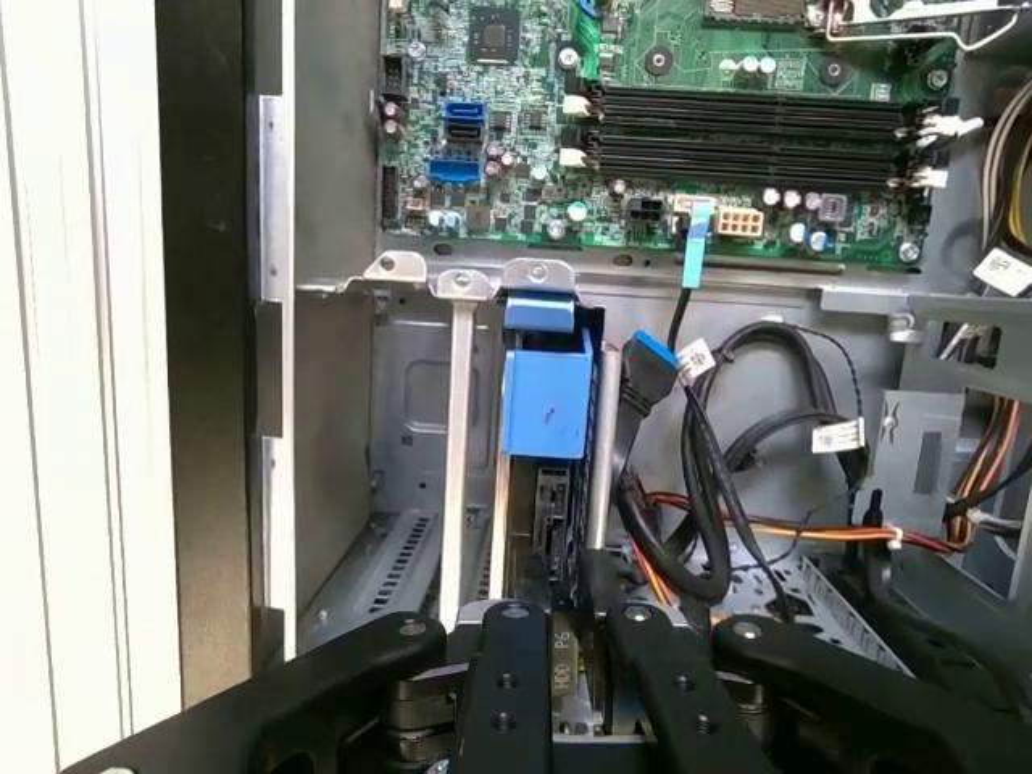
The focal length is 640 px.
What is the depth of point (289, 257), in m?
0.145
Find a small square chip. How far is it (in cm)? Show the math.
Location: (492, 23)
Edge pixels: (470, 35), (520, 35)
Size in the image = 520 - 470 = 50 px
Physical size ≈ 2.2 cm
Depth = focal length × physical size / size in the image = 640 × 2.2 / 50 = 28.2 cm
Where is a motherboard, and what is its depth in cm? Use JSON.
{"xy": [574, 124], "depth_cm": 27.6}
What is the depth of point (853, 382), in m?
0.305
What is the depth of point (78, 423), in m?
0.333
